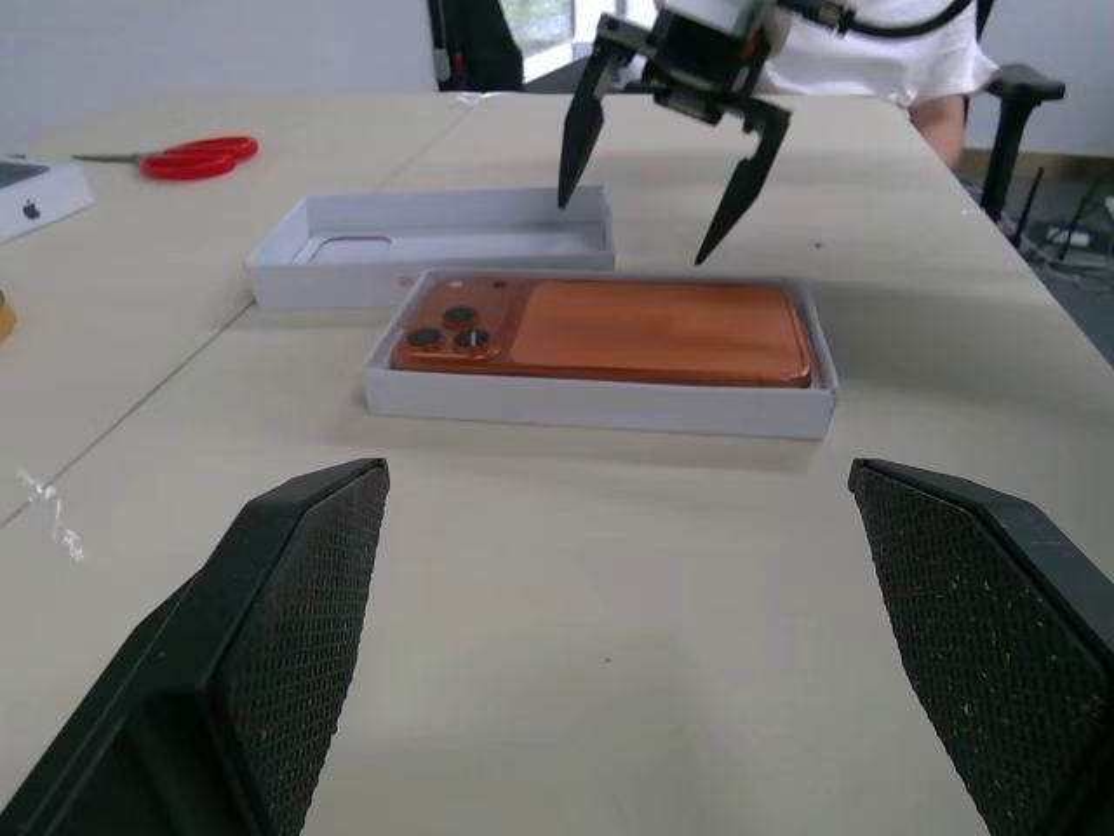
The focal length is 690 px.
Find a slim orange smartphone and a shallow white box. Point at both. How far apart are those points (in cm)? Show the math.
Slim orange smartphone: at (648, 331), depth ≈ 26.9 cm
Shallow white box: at (44, 192), depth ≈ 44.6 cm
Gap in the image plane ≈ 39.2 cm
Depth gap = 44.6 - 26.9 = 17.7 cm
Total distance = sqrt(gap in the image plane^2 + depth gap^2) = sqrt(39.2^2 + 17.7^2) = 43.0 cm
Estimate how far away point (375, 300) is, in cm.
33.8
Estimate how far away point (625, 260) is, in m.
0.36
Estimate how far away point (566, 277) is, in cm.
31.1
